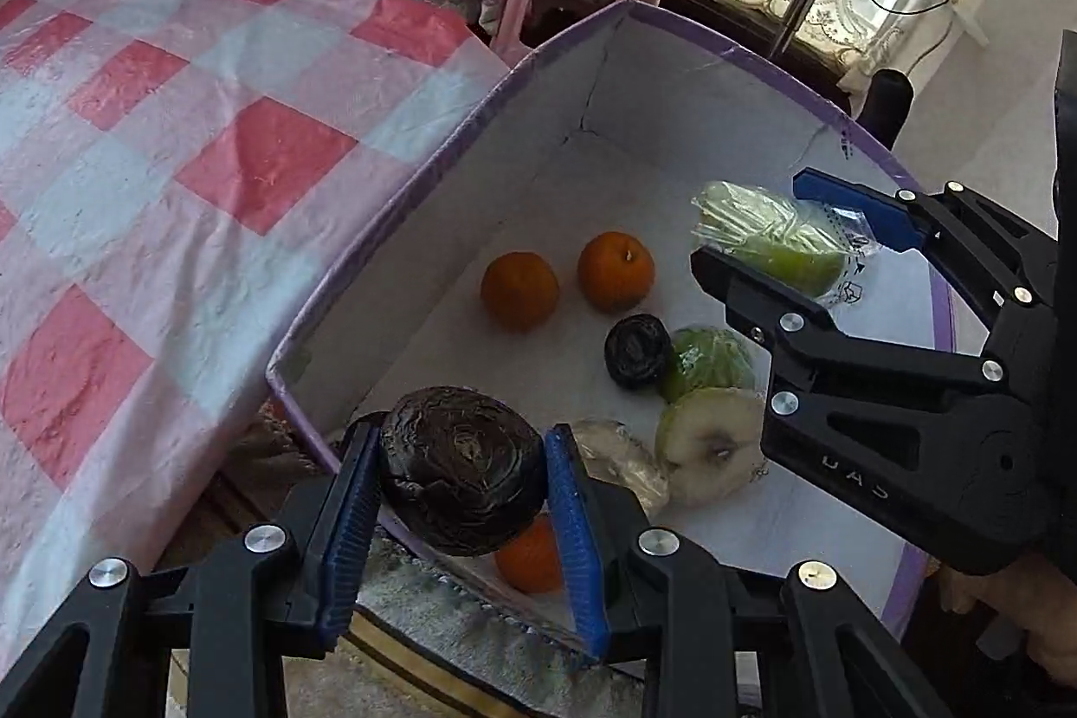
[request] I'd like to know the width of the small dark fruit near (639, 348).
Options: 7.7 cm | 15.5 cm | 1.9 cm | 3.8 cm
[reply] 3.8 cm
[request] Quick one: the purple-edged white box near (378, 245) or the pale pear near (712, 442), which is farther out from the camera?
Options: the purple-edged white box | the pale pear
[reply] the pale pear
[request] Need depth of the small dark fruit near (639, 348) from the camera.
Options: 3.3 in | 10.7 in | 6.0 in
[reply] 10.7 in
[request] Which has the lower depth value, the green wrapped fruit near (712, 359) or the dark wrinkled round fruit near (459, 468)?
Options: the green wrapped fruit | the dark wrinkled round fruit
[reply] the dark wrinkled round fruit
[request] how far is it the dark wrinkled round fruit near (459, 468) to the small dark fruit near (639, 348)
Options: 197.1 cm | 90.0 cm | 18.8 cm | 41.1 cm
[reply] 18.8 cm
